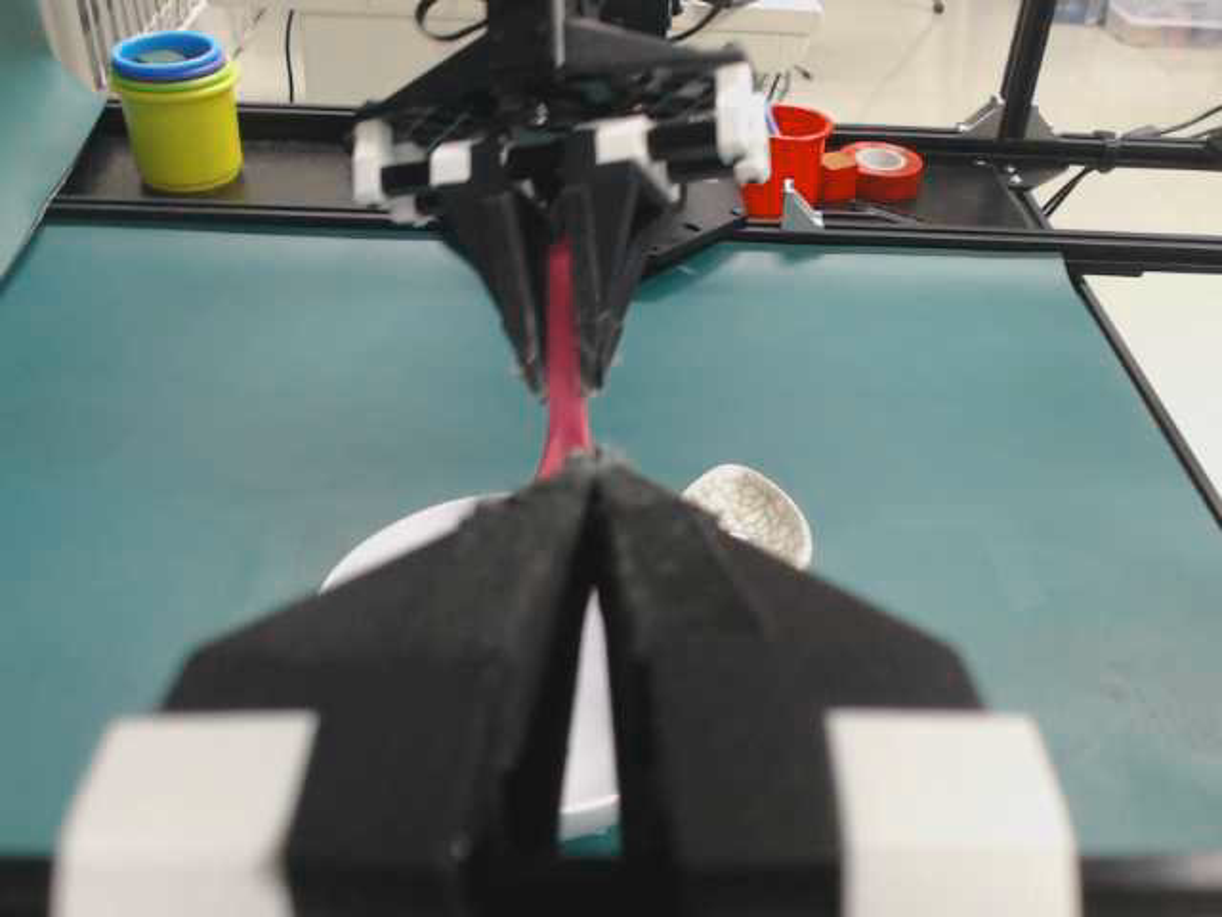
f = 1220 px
### Would the tape roll at (888, 170) make it through a 8 centimetres-wide passage? Write 1 for yes and 0 for no.
1

### Along the viewing direction, how far away is the tape roll at (888, 170)? Answer in centimeters. Round it.
83

### Give me the depth of the red cup at (804, 128). Answer in centimeters. Round it.
85

